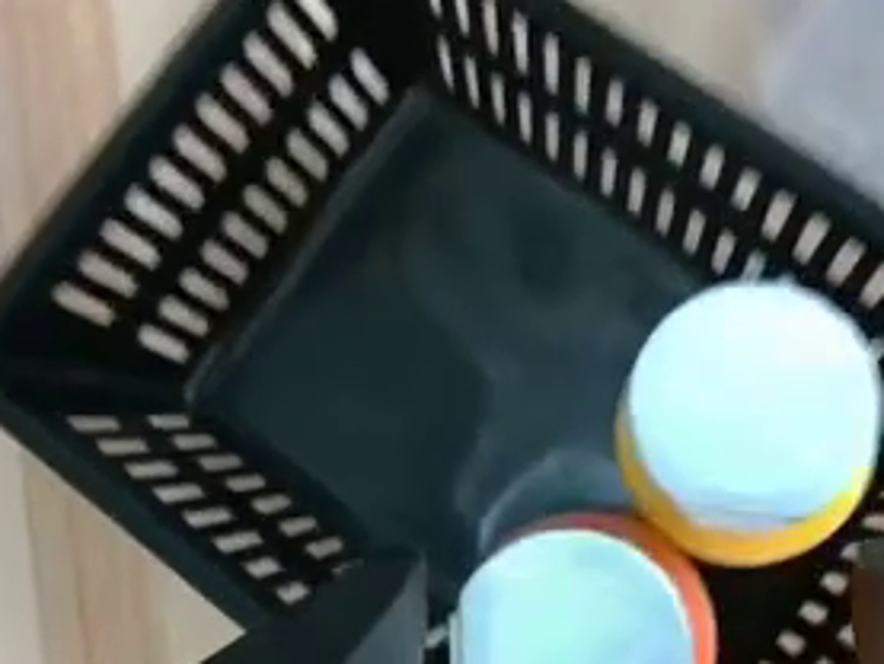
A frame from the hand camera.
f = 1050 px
1. Is the width of the white cap at (751, 381) under 5 centimetres?
A. Yes B. No
A
2. Which way across the photo must the black basket at (339, 285) be dragged so that it reaches the white cap at (751, 381)? Select right or left.
A. left B. right
B
3. The black basket at (339, 285) is where the white cap at (751, 381) needs to go. Does it have to move closer to the camera or farther from the camera?
A. closer B. farther
B
